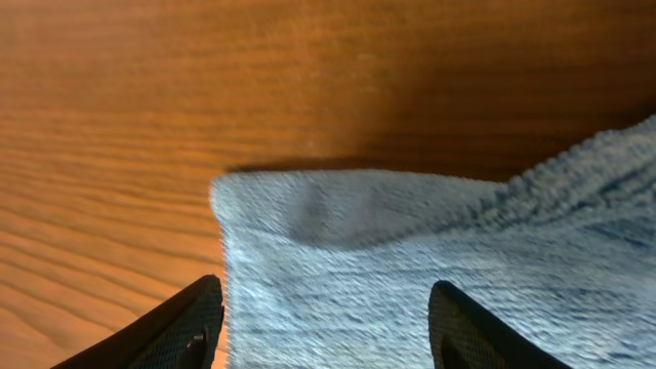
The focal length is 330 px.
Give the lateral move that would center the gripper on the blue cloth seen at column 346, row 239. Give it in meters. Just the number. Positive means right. 0.009
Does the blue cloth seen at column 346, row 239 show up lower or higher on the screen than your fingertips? higher
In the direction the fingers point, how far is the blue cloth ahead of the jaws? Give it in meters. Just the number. 0.039
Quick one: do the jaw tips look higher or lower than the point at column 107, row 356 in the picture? higher
